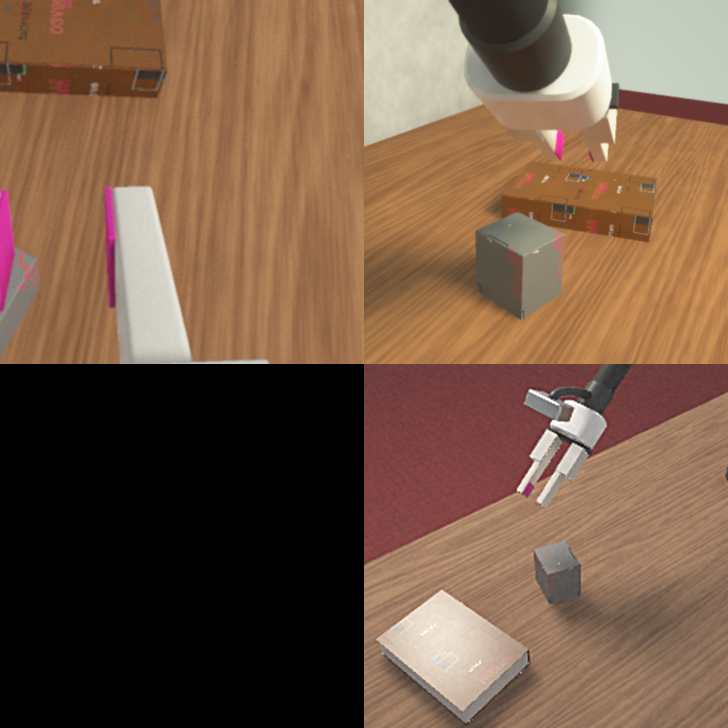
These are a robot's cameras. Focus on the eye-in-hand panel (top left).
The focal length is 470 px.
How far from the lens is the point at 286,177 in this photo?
350 mm

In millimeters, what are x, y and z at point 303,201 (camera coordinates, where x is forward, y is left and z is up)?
(345, -81, -12)

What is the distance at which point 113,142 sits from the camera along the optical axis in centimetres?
32.7

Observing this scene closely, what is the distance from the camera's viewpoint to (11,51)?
29.6 centimetres

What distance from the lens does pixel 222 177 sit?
337 millimetres

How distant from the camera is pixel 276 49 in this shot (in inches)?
15.65

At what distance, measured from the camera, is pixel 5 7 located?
30.8 cm

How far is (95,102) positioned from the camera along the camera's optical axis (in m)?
0.336

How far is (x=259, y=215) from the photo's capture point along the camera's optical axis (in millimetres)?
333

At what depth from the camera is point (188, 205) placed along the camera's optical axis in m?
0.322
